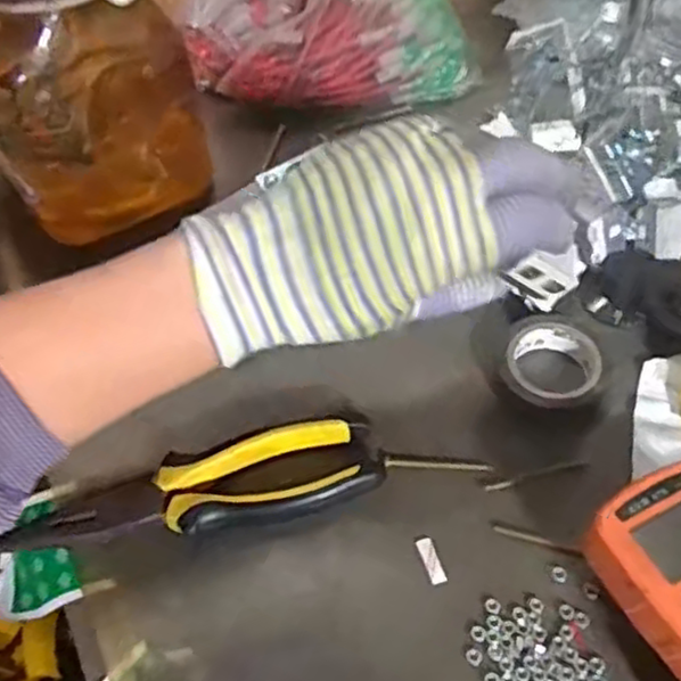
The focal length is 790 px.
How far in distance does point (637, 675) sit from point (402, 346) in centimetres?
21.0

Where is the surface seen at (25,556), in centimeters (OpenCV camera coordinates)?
(-15.0, 10.6, 38.6)

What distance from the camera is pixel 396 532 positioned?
1.231ft

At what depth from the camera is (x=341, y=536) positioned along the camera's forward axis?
14.63 inches

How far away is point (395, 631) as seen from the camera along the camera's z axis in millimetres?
346

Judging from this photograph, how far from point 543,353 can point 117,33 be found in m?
0.30

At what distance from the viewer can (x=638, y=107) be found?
450mm

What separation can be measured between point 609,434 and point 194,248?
0.23m

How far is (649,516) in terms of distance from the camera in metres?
0.31

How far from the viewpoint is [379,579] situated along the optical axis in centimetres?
36.1

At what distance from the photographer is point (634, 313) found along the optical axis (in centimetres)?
45.0

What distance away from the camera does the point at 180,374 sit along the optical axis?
0.33 m

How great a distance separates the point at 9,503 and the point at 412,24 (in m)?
0.40

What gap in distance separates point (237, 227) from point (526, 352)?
0.19 meters

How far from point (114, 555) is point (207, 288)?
0.475 feet

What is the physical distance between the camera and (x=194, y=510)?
1.207 feet

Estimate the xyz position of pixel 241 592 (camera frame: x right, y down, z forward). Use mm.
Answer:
(-45, 119, 360)

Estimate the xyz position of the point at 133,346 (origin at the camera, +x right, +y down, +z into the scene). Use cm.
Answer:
(-7.7, 0.5, 31.3)
